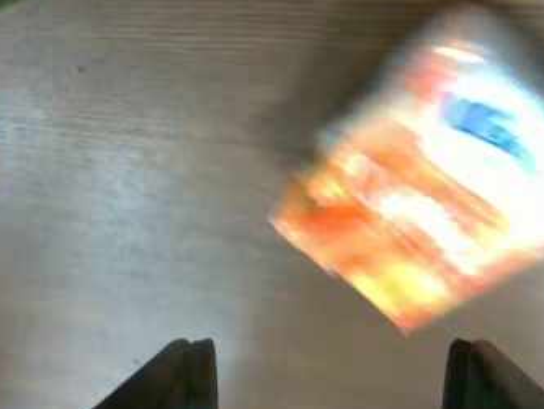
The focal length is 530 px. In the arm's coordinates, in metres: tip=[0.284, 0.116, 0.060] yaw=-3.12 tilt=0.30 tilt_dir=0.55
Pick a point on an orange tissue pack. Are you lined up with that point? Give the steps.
Orange tissue pack: pixel (459, 182)
Going straight down, the gripper lands at: (367, 228)
Offset right in the picture ≈ 0.019 m
Offset up in the picture ≈ 0.017 m
Picture right, in the arm's axes = (cos(yaw), sin(yaw)) = (cos(-3.12), sin(-3.12)) = (-1.000, -0.022)
Picture up, in the arm's axes = (-sin(yaw), cos(yaw)) = (0.022, -1.000)
Move = offset right × picture right + offset up × picture up = 0.019 × (-1.000, -0.022) + 0.017 × (0.022, -1.000) = (-0.019, -0.017) m
New position = tip + move = (0.284, 0.116) + (-0.019, -0.017) = (0.265, 0.099) m
Distance to move = √((-0.019)² + (-0.017)²) = 0.025 m
Lined up (within 0.02 m)? 0.025 ≥ 0.02, so no
